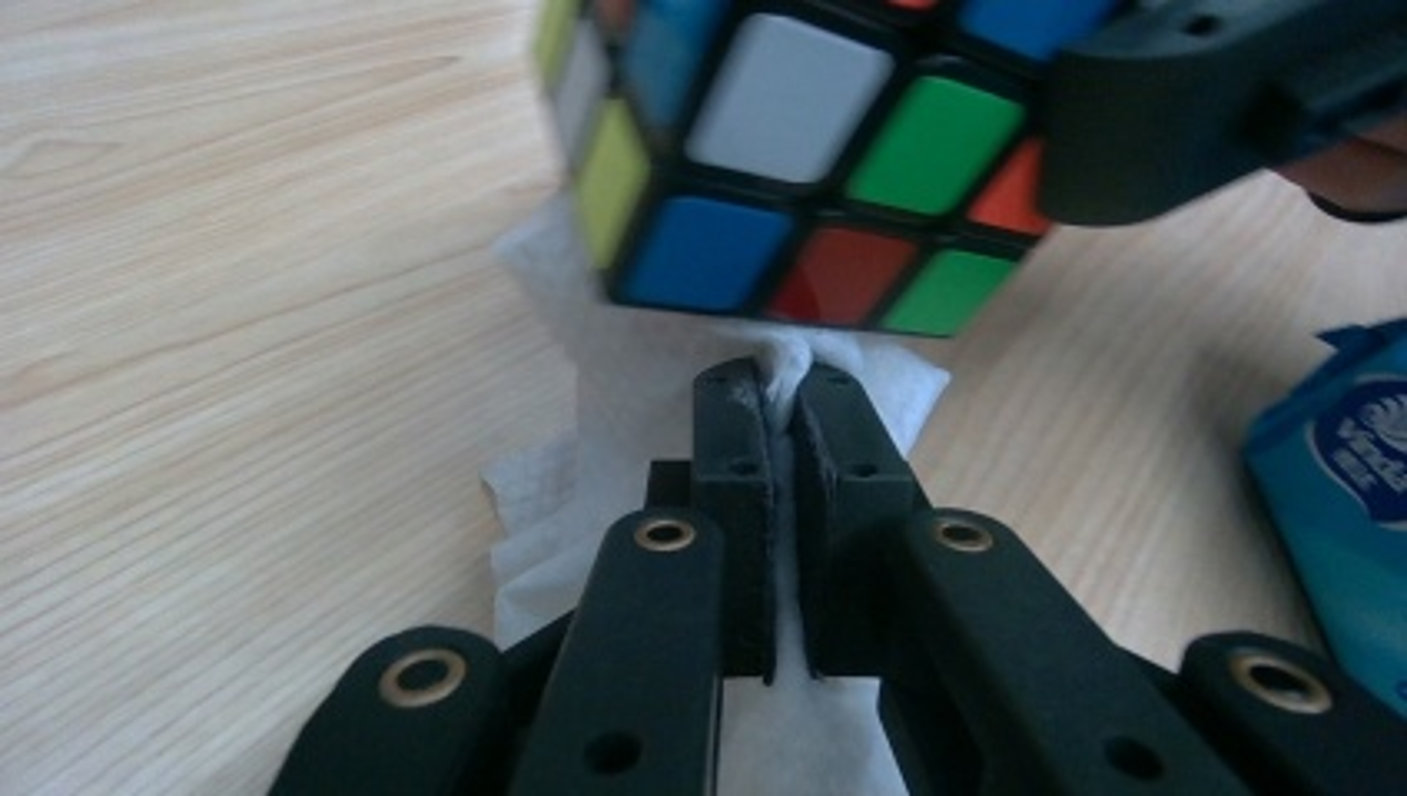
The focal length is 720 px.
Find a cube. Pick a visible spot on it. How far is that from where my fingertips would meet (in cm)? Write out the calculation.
Where the fingertips would meet: at (764, 446), depth: about 11.4 cm
Cube: at (798, 137), depth: about 6.8 cm
Forward = object depth - fingertip depth = 6.8 - 11.4 = -4.6 cm
Right of the fingertips: about -0.1 cm
Down from the fingertips: about -3.2 cm
Total distance = sqrt(forward^2 + right^2 + down^2) = sqrt((-4.6)^2 + (-0.1)^2 + (-3.2)^2) = 5.6 cm
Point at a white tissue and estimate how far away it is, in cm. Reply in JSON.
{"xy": [545, 482], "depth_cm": 13.9}
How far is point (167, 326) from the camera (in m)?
0.14
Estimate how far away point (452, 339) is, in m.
0.15
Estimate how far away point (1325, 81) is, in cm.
6.7
